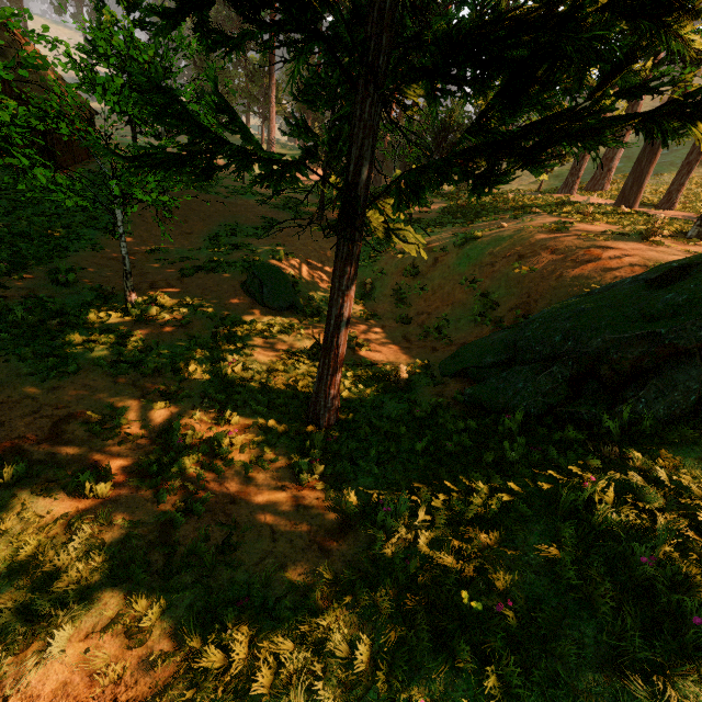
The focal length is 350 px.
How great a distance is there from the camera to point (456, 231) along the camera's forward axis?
1550 centimetres

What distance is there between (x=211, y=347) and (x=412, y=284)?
8089mm

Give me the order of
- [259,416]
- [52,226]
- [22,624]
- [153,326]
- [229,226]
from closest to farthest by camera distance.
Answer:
[22,624], [259,416], [153,326], [52,226], [229,226]

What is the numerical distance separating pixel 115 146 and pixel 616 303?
40.2ft

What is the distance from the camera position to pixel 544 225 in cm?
1175

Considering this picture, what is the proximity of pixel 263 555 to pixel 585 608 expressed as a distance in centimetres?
351

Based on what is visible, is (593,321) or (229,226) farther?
(229,226)

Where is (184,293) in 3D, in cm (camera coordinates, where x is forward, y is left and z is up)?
(1118, 529, 183)

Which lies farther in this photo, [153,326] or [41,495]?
[153,326]

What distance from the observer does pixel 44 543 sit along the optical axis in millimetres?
4238

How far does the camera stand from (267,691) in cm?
315

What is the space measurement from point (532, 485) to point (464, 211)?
61.0ft

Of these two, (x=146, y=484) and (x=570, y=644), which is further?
(x=146, y=484)

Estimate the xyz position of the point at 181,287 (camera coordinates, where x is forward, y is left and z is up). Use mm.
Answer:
(11453, 5530, 2058)

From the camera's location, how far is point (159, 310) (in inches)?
387

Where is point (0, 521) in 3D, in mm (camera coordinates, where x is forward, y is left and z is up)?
(4363, 4356, -2120)

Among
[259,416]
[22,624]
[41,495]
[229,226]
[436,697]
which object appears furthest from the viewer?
[229,226]

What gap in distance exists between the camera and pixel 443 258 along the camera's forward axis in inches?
522

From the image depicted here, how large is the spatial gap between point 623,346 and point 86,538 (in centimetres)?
779

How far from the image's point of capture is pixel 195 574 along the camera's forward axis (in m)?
4.22

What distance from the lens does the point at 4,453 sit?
17.6ft

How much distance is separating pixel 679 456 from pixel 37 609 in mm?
7724

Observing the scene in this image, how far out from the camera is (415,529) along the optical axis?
464cm
